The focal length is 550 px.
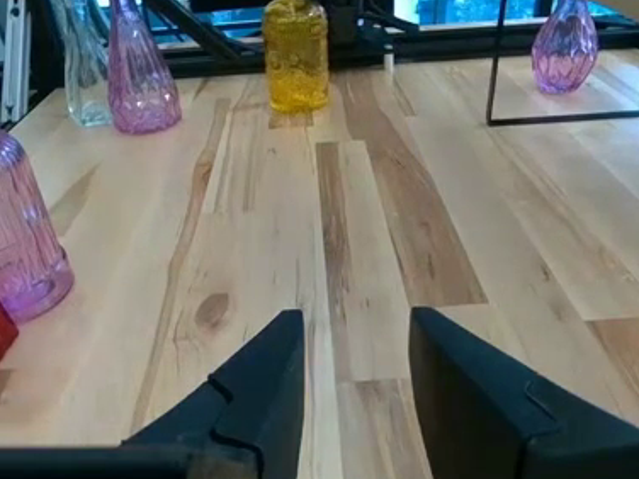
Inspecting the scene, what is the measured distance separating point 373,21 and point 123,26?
0.313m

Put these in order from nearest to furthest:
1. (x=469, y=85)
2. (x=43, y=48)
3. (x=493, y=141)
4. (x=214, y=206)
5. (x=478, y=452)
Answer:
1. (x=478, y=452)
2. (x=214, y=206)
3. (x=493, y=141)
4. (x=469, y=85)
5. (x=43, y=48)

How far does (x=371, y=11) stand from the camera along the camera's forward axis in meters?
0.680

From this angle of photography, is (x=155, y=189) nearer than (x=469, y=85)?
Yes

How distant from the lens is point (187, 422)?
0.063m

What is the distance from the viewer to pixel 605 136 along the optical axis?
48.0cm

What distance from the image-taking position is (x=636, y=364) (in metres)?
0.265

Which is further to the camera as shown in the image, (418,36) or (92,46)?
(418,36)

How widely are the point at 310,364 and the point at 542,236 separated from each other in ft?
0.595

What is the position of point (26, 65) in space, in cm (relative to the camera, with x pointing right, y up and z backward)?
(-33.6, 20.0, -62.2)

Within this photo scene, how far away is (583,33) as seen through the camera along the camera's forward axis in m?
0.536

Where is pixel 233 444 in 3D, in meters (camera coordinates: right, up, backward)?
(-0.009, -0.022, -0.058)

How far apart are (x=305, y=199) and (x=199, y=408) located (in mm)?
350

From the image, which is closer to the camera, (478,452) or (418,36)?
(478,452)

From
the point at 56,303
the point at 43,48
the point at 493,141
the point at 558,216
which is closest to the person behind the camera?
the point at 56,303

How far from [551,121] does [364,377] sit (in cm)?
35.6

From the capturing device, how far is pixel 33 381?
0.273m

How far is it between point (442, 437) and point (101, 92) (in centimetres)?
56.4

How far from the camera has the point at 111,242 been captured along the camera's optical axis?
1.240 ft

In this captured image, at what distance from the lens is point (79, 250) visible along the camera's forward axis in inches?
14.63

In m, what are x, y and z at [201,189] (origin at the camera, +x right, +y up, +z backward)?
(-0.094, 0.040, -0.437)

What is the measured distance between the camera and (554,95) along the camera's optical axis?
56.3 centimetres

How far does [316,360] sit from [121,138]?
0.357 metres
